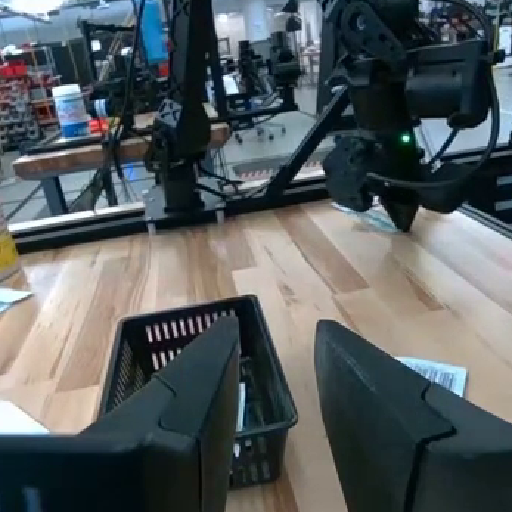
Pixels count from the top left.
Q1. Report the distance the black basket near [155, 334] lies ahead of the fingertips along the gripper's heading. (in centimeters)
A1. 24.6 cm

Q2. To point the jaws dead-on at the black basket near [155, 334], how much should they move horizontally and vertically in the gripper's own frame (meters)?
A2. 0.081 m left, then 0.129 m down

